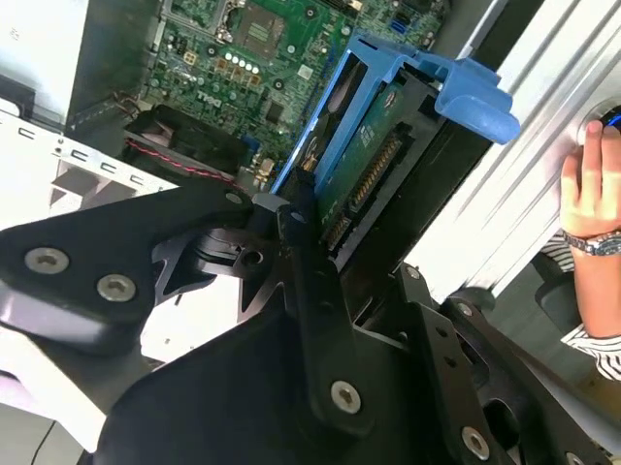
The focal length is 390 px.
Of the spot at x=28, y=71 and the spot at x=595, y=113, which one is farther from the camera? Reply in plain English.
That would be the spot at x=595, y=113.
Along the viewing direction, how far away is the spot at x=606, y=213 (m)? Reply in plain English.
Depth: 0.431 m.
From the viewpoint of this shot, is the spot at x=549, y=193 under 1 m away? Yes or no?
yes
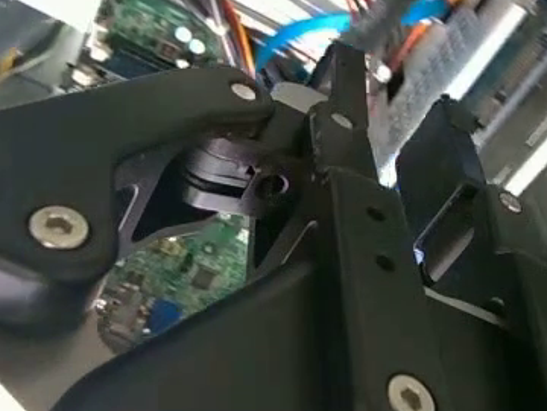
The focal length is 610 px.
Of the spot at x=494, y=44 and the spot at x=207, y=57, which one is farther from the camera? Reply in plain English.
That would be the spot at x=207, y=57.
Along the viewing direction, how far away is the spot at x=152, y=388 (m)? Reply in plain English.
Depth: 0.063 m.
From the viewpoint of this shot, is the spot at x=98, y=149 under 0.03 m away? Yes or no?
no
